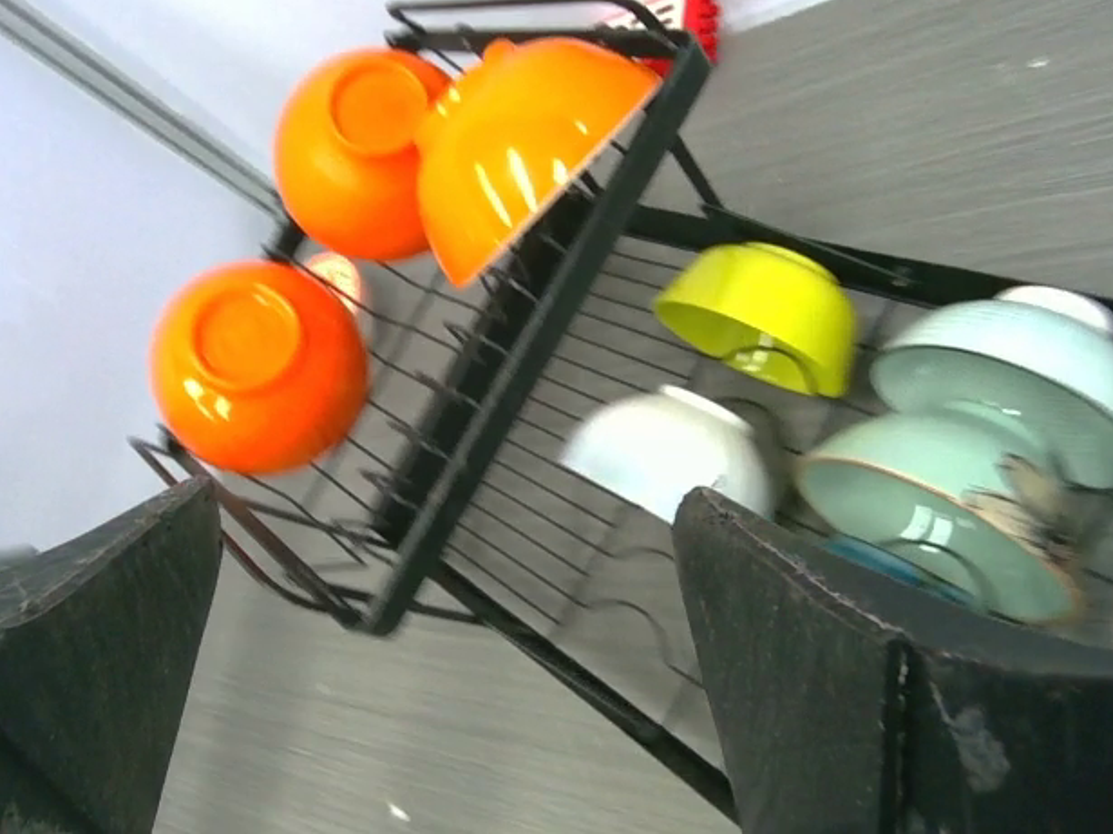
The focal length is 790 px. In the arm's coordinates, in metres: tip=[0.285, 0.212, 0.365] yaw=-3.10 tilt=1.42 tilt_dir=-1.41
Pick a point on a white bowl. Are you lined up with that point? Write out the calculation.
White bowl: at (665, 444)
Where the gripper would land if lowered straight down: (869, 710)
Gap right in the picture ≈ -0.043 m
Gap up in the picture ≈ 0.117 m
Picture right, in the arm's axes = (cos(yaw), sin(yaw)) = (cos(-3.10), sin(-3.10)) = (-0.999, -0.042)
Picture up, in the arm's axes = (-sin(yaw), cos(yaw)) = (0.042, -0.999)
Move = gap right × picture right + gap up × picture up = -0.043 × (-0.999, -0.042) + 0.117 × (0.042, -0.999) = (0.048, -0.115) m
New position = tip + move = (0.285, 0.212) + (0.048, -0.115) = (0.333, 0.097) m
Distance to move = √(0.048² + (-0.115)²) = 0.125 m
Lined up (within 0.02 m)? 0.125 ≥ 0.02, so no
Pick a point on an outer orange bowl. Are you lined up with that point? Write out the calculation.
Outer orange bowl: at (516, 129)
Where the gripper would land if lowered straight down: (869, 710)
Gap right in the picture ≈ -0.018 m
Gap up in the picture ≈ 0.171 m
Picture right, in the arm's axes = (cos(yaw), sin(yaw)) = (cos(-3.10), sin(-3.10)) = (-0.999, -0.042)
Picture up, in the arm's axes = (-sin(yaw), cos(yaw)) = (0.042, -0.999)
Move = gap right × picture right + gap up × picture up = -0.018 × (-0.999, -0.042) + 0.171 × (0.042, -0.999) = (0.025, -0.170) m
New position = tip + move = (0.285, 0.212) + (0.025, -0.170) = (0.310, 0.042) m
Distance to move = √(0.025² + (-0.170)²) = 0.172 m
Lined up (within 0.02 m)? 0.172 ≥ 0.02, so no
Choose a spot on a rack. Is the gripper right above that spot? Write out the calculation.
Rack: at (435, 521)
Where the gripper would land if lowered straight down: (869, 710)
Gap right in the picture ≈ -0.088 m
Gap up in the picture ≈ 0.049 m
Picture right, in the arm's axes = (cos(yaw), sin(yaw)) = (cos(-3.10), sin(-3.10)) = (-0.999, -0.042)
Picture up, in the arm's axes = (-sin(yaw), cos(yaw)) = (0.042, -0.999)
Move = gap right × picture right + gap up × picture up = -0.088 × (-0.999, -0.042) + 0.049 × (0.042, -0.999) = (0.090, -0.045) m
New position = tip + move = (0.285, 0.212) + (0.090, -0.045) = (0.375, 0.167) m
Distance to move = √(0.090² + (-0.045)²) = 0.101 m
Lined up (within 0.02 m)? 0.101 ≥ 0.02, so no
